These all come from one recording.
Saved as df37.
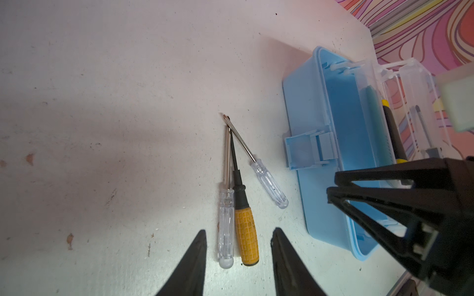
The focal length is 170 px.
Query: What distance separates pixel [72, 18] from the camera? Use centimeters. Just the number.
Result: 15.0
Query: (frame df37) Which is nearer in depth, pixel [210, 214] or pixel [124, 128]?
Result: pixel [124, 128]
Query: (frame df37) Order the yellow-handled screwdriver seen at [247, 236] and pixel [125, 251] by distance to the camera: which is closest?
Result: pixel [125, 251]
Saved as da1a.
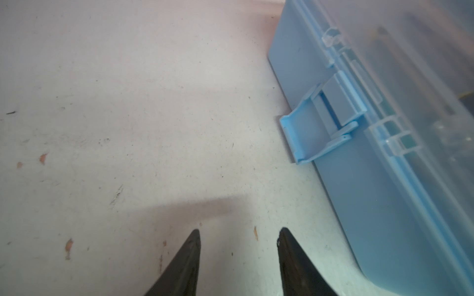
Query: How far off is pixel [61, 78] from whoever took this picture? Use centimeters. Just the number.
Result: 14.7
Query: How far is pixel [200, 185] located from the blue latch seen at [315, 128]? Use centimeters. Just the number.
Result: 10.7
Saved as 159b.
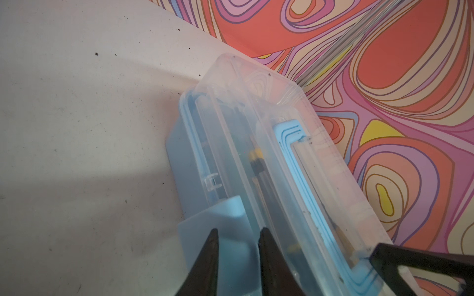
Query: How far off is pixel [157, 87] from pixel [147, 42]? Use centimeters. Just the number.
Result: 9.1
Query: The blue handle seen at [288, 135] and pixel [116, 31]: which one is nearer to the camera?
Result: blue handle seen at [288, 135]
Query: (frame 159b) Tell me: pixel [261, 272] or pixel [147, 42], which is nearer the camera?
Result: pixel [261, 272]
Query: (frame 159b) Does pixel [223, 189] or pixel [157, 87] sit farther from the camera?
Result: pixel [157, 87]
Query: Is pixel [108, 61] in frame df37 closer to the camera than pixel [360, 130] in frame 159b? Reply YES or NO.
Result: YES
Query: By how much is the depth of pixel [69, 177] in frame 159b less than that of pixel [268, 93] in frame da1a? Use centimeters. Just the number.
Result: 5.5
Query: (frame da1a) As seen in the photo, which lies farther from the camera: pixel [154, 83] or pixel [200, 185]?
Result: pixel [154, 83]
